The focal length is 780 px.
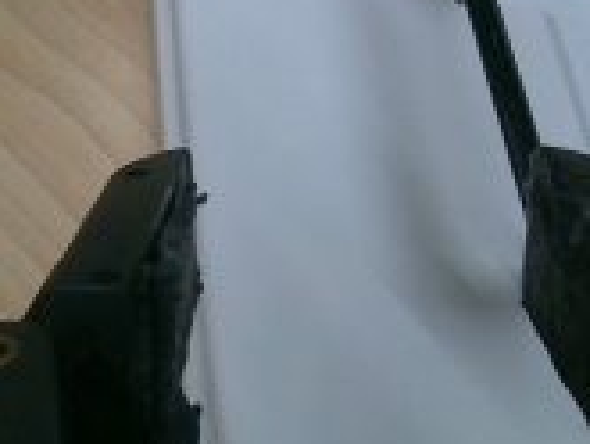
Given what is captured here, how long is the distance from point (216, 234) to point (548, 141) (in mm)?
102

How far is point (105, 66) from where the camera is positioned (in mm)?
230

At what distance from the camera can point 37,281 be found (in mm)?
204

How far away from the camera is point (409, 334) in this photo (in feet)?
0.61

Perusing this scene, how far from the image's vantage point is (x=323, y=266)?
0.19m

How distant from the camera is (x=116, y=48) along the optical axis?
232 millimetres

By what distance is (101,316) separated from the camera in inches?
2.87

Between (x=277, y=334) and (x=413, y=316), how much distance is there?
33 millimetres

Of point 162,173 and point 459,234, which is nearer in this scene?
point 162,173

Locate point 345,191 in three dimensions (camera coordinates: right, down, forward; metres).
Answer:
(0.013, -0.008, 0.198)

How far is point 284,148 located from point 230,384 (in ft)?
0.20

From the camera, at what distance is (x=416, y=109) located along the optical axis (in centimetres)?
21.1

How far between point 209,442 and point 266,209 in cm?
5.5

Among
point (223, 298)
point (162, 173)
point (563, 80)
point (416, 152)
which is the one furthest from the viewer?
point (563, 80)

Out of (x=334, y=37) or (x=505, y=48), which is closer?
(x=505, y=48)

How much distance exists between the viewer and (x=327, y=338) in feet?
0.60

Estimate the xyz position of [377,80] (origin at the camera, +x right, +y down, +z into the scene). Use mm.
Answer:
(23, -39, 213)
